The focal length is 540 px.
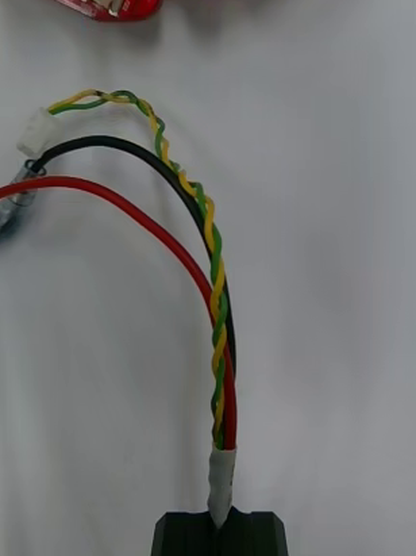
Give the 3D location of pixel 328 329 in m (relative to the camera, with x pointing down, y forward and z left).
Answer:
(0.012, 0.121, -0.027)

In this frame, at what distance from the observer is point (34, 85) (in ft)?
0.37

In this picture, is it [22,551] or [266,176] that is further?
[22,551]

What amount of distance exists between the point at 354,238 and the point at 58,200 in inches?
2.57

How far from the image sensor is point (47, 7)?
10.8 centimetres

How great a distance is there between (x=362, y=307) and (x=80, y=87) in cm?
7.8

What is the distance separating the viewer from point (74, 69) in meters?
0.11

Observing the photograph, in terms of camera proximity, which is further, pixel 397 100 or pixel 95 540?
pixel 95 540

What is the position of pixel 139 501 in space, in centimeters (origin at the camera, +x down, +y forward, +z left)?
(5.6, 13.6, 1.7)

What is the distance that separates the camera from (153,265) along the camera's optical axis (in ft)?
0.39

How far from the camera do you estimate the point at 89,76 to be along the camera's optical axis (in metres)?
0.11

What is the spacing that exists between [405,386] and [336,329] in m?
0.02

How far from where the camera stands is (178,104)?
0.365 feet

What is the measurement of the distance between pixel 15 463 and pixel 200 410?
0.05 metres

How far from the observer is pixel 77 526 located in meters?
0.14

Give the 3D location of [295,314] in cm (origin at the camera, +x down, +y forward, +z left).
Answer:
(0.8, 12.1, -2.0)

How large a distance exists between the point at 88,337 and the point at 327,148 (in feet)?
0.23

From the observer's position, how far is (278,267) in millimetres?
118

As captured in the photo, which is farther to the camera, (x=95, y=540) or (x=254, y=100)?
(x=95, y=540)

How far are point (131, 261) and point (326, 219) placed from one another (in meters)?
0.04

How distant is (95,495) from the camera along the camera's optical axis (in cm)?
13.6
